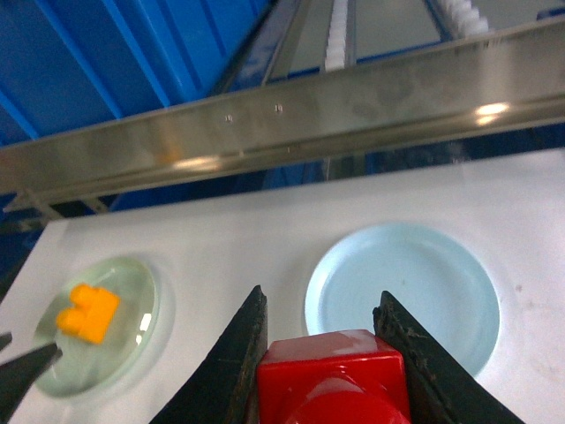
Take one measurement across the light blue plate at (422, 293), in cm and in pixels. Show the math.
Actual span ≈ 17.9 cm
Edge pixels: (317, 266), (499, 313)
Span in pixels = √((499 − 317)² + (313 − 266)²) = 188 px
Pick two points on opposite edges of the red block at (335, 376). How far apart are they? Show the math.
Actual span ≈ 3.2 cm
Edge pixels: (257, 376), (405, 376)
Span in pixels = 405 − 257 = 148 px
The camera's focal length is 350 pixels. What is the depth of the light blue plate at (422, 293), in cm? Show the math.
Distance = focal length × actual span / span in pixels = 350 × 17.9 / 188 = 33.3 cm
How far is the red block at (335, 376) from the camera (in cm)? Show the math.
Distance = focal length × actual span / span in pixels = 350 × 3.2 / 148 = 7.6 cm
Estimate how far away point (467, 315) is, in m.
0.331
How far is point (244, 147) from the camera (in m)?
0.403
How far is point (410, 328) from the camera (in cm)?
8.0
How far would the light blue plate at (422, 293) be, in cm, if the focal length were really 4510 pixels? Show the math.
Distance = focal length × actual span / span in pixels = 4510 × 17.9 / 188 = 429.4 cm
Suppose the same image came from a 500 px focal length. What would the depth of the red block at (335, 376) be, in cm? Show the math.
Distance = focal length × actual span / span in pixels = 500 × 3.2 / 148 = 10.8 cm
